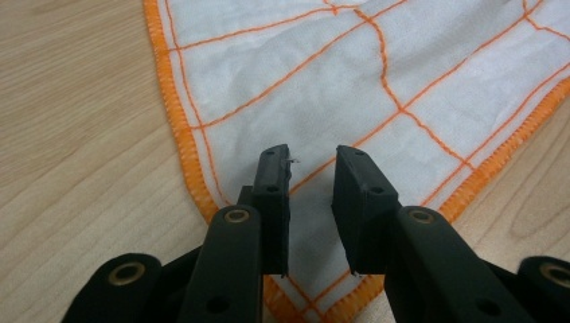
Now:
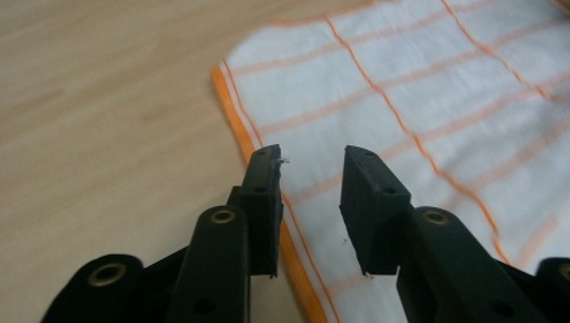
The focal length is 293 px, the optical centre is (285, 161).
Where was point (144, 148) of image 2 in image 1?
[32, 41]
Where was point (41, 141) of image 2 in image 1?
out of view
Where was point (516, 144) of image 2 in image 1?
[449, 28]
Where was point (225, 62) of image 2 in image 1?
out of view
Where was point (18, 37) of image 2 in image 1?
out of view
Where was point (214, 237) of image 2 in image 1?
on the gripper
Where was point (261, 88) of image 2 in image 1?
out of view
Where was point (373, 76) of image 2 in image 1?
out of view
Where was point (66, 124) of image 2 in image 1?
out of view
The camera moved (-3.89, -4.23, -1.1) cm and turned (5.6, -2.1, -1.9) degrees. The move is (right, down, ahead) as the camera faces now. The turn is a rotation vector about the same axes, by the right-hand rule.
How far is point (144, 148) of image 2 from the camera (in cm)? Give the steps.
In image 1: (32, 41)
Lens distortion: small
Corrected for the turn = (32, 41) rotated by (-5.6, 2.1, 1.9) degrees = (62, 69)
Parallax in x = 62 - 144 = -82 px
Pixels from centre = 62 - 285 = -223 px
Depth = (focal length · move right - pixels from centre · move ahead) / parallax = (293 · (-3.89) - (-223) · (-1.1)) / (-82) = (-1139.77 - 245.3) / (-82) = -1385.07 / (-82) = 16.9 cm
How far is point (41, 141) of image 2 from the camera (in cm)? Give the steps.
In image 1: out of view, so can't triangulate
Estimated depth ≈ 16.9 cm
